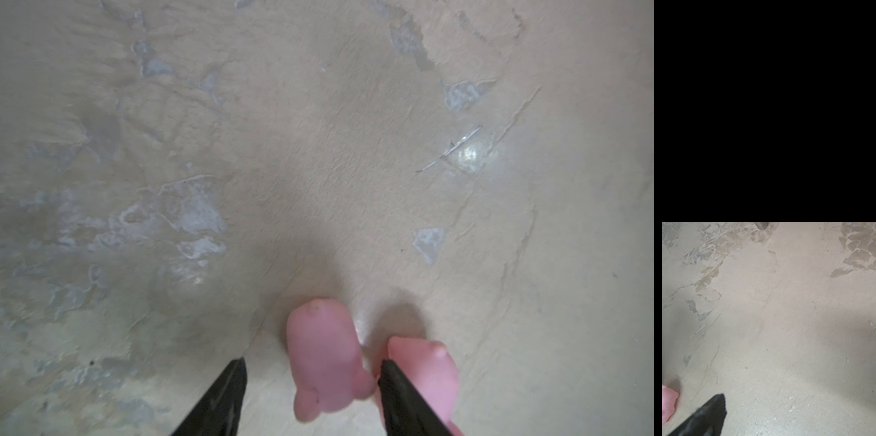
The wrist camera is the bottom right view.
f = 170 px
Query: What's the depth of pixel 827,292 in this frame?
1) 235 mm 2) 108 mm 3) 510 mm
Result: 1)
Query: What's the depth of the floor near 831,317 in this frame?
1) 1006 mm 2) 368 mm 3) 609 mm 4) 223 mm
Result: 4)
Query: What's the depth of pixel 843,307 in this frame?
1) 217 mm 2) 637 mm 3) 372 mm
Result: 1)
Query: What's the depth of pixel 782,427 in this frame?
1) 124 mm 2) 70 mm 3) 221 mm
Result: 3)
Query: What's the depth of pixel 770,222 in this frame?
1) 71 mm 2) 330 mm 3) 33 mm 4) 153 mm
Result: 2)
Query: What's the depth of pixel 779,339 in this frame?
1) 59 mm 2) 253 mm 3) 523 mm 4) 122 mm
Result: 2)
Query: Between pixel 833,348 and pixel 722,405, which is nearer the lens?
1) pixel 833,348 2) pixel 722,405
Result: 2)
